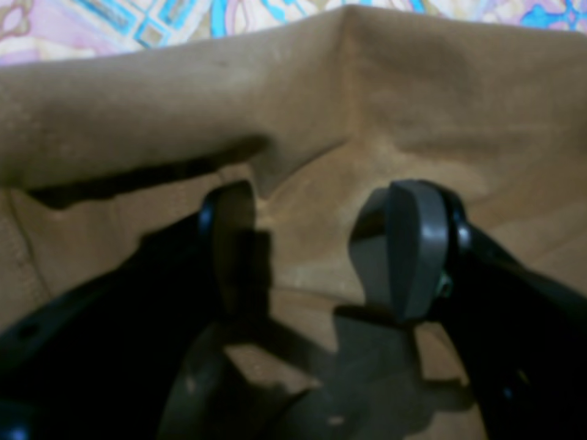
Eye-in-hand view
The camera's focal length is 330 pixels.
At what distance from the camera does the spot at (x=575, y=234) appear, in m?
around 0.120 m
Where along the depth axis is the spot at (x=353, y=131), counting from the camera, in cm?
around 11.1 cm
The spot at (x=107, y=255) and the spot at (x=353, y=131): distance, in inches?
around 3.3 in
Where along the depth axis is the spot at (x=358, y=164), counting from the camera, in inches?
around 4.4 in
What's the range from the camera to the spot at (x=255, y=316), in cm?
around 10.8 cm
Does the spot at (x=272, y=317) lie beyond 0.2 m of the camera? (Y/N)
N
